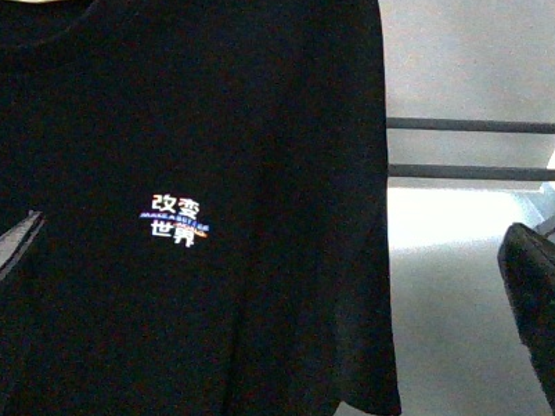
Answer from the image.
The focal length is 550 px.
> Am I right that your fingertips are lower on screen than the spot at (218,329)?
No.
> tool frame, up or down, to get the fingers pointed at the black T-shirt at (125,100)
It's down.
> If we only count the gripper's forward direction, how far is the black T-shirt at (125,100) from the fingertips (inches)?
Approx. 8 in.
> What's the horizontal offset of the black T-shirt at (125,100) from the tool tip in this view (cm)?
Should be 7 cm left.
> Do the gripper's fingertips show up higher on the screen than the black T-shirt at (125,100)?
No.
